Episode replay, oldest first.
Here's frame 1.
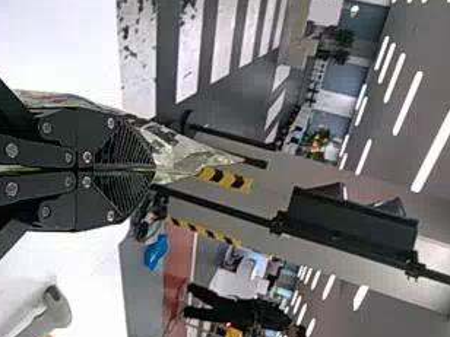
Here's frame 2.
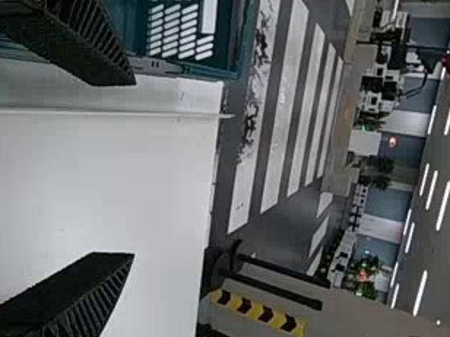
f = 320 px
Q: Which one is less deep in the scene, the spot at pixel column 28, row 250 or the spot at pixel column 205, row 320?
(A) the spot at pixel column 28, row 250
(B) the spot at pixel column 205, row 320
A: (A) the spot at pixel column 28, row 250
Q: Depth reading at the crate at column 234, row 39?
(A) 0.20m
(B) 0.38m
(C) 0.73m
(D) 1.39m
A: (B) 0.38m
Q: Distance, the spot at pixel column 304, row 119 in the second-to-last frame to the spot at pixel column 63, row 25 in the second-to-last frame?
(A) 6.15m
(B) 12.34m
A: (B) 12.34m
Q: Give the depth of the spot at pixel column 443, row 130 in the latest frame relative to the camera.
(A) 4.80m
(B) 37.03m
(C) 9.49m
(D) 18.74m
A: (C) 9.49m
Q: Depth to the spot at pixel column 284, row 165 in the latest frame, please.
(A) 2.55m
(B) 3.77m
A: (B) 3.77m
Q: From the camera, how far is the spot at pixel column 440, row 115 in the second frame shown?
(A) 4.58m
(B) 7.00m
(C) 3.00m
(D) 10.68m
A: (D) 10.68m
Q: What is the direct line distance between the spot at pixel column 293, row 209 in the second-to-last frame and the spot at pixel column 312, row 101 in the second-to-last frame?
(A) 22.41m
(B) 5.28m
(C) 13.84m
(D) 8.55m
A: (C) 13.84m
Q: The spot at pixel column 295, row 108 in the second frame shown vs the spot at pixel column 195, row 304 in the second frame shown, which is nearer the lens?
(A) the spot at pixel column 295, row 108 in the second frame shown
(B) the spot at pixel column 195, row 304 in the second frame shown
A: (B) the spot at pixel column 195, row 304 in the second frame shown
